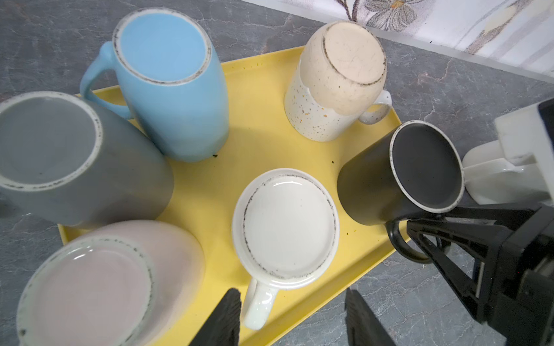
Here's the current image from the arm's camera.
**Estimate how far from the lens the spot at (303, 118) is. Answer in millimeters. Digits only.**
246

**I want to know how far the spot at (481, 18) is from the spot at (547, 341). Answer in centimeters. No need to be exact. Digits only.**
49

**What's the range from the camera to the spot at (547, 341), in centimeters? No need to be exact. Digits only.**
11

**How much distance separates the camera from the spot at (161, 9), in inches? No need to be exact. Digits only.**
6

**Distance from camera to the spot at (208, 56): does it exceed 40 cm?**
no

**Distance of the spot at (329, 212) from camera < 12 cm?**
no

